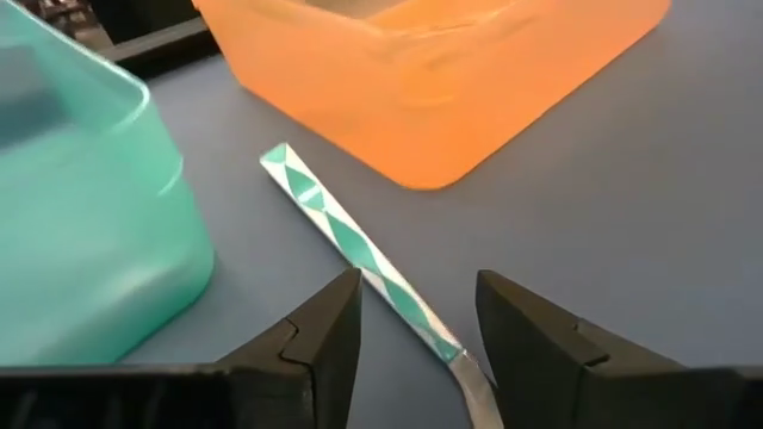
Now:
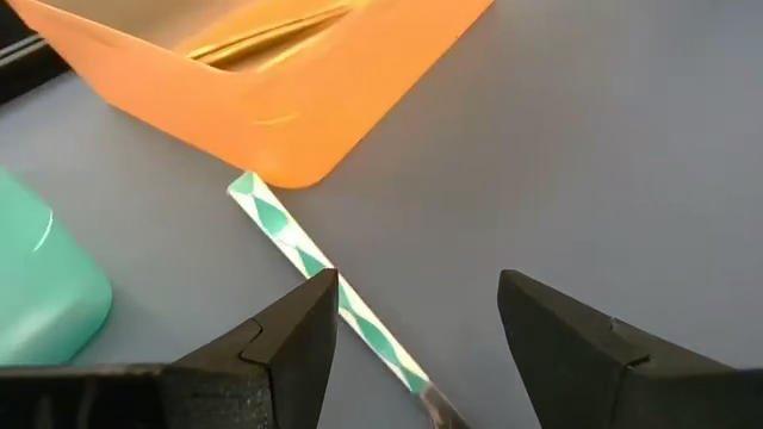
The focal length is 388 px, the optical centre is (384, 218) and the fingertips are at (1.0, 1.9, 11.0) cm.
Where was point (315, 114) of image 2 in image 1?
[470, 101]
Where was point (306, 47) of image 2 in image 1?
[477, 23]
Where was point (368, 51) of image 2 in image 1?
[539, 42]
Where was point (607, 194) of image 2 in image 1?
out of view
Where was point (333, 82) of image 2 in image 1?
[497, 68]
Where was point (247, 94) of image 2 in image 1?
[404, 64]
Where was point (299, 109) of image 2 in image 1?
[457, 92]
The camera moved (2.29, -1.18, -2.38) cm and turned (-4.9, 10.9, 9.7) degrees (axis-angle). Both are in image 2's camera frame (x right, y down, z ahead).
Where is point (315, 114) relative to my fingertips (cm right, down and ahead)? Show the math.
Same point in image 1: (470, 101)
Lens distortion: small
Without the rotation = (470, 101) rotated by (4.9, -10.9, -9.7) degrees = (373, 60)
Shift in x = 373 - 315 = 58 px
Pixels from centre = 373 - 384 = -11 px
Depth = (focal length * move right - pixels from centre * move ahead) / shift = (388 * 2.29 - (-11) * (-2.38)) / 58 = (888.52 - 26.18) / 58 = 862.34 / 58 = 14.9 cm
Right of the camera = (x - centre x) * depth / focal length = (315 - 384) * 14.9 / 388 = -2.6 cm
Down from the camera = (y - centre y) * depth / focal length = (114 - 218) * 14.9 / 388 = -4.0 cm
Offset = (right, down, depth) - fingertips = (-2.6, -4.0, 14.9) - (1.0, 1.9, 11.0) = (-3.6, -5.9, 3.9) cm
Between the fingers? no
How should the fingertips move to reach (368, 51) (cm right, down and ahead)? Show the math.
Same point in image 1: (539, 42)
Lens distortion: small
Without the rotation = (539, 42) rotated by (4.9, -10.9, -9.7) degrees = (430, -7)
Shift in x = 430 - 368 = 62 px
Pixels from centre = 430 - 384 = 46 px
Depth = (focal length * move right - pixels from centre * move ahead) / shift = (388 * 2.29 - 46 * (-2.38)) / 62 = (888.52 - (-109.48)) / 62 = 998 / 62 = 16.1 cm
Right of the camera = (x - centre x) * depth / focal length = (368 - 384) * 16.1 / 388 = -0.7 cm
Down from the camera = (y - centre y) * depth / focal length = (51 - 218) * 16.1 / 388 = -6.9 cm
Offset = (right, down, depth) - fingertips = (-0.7, -6.9, 16.1) - (1.0, 1.9, 11.0) = (-1.7, -8.8, 5.1) cm
Between the fingers? no
